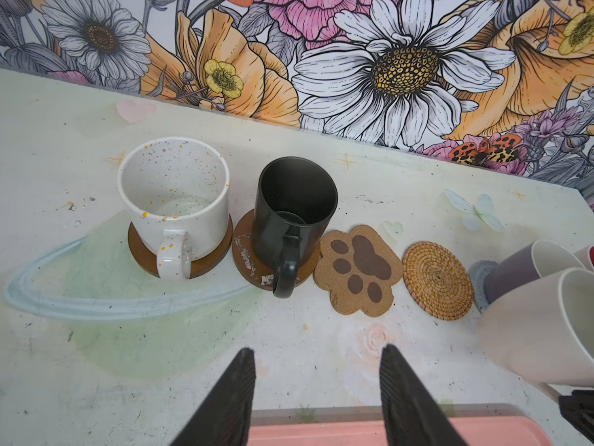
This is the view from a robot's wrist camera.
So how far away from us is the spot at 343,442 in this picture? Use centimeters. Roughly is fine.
26 cm
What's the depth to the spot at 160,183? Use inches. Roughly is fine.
12 in
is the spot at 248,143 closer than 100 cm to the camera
yes
